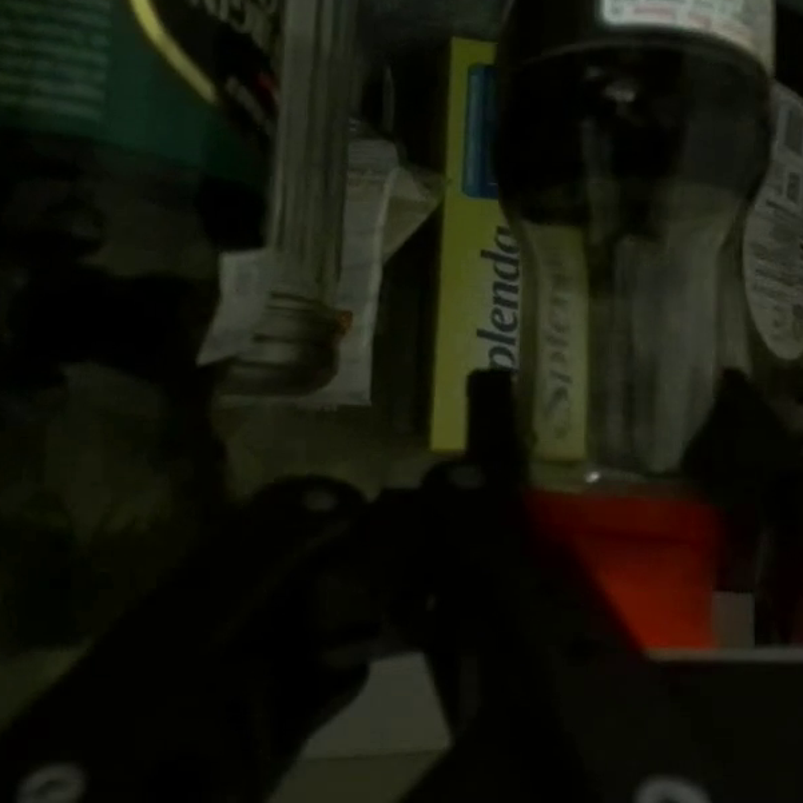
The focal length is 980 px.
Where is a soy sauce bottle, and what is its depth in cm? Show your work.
Pixel: (635, 56)
Opposite edges: (497, 163), (764, 166)
Span in the image = sqrt((764 - 497)^2 + (166 - 163)^2) = 267 px
True span ≈ 4.0 cm
Distance from the camera = focal length * true span / span in the image = 980 * 4.0 / 267 = 14.7 cm
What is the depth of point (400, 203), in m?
0.301
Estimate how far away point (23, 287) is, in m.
0.119
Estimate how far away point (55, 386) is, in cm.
12.2
